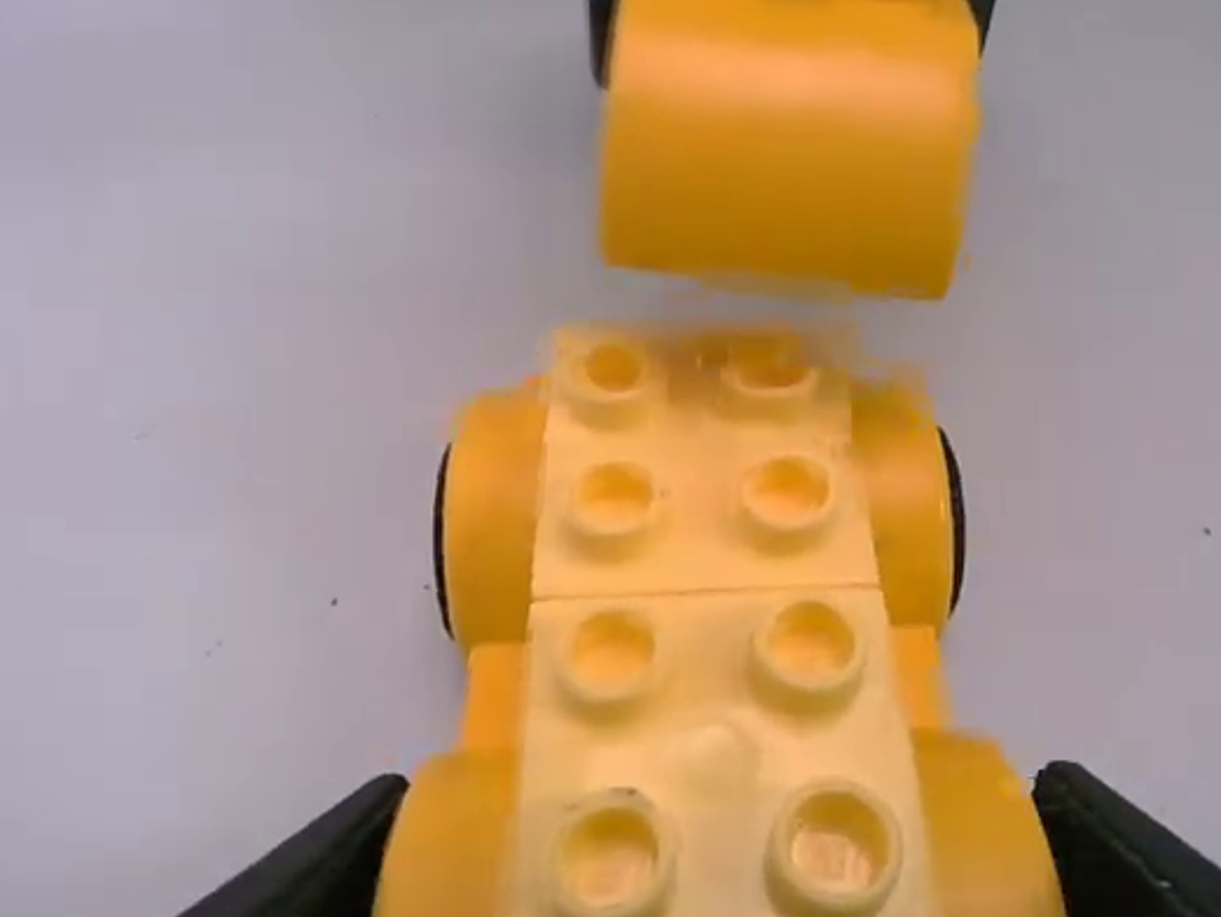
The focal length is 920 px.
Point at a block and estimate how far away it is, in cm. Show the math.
Pixel: (784, 153)
Endpoints: (602, 108), (976, 108)
Size in the image = 976 − 602 = 374 px
Real size ≈ 3.3 cm
Depth = focal length × real size ÷ size in the image = 920 × 3.3 ÷ 374 = 8.1 cm
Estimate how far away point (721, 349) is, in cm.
10.5
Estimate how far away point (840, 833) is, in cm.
7.2
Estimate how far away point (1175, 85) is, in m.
0.22
